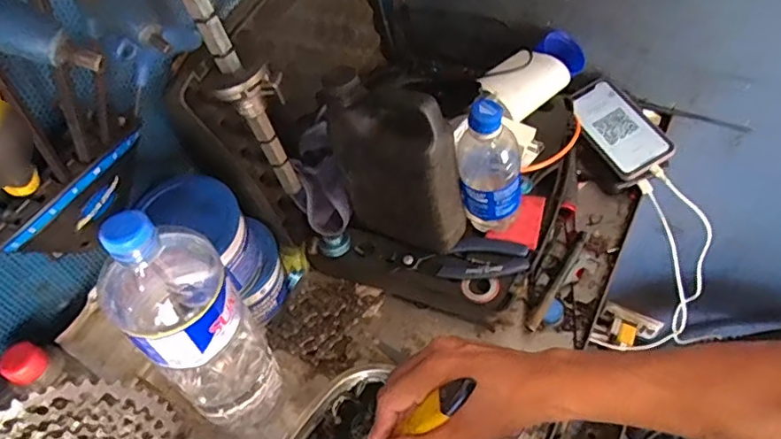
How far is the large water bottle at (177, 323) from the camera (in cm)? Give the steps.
Edge pixels: (103, 223), (278, 407)
True size ≈ 22.3 cm
Size in the image = √((278 − 103)² + (407 − 223)²) = 254 px
Focal length ≈ 570 px
Depth = focal length × true size / size in the image = 570 × 22.3 / 254 = 50.0 cm
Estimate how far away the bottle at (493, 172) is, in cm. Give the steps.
Edge pixels: (486, 97), (490, 231)
True size ≈ 14.0 cm
Size in the image = √((490 − 486)² + (231 − 97)²) = 134 px
Depth = focal length × true size / size in the image = 570 × 14.0 / 134 = 59.6 cm
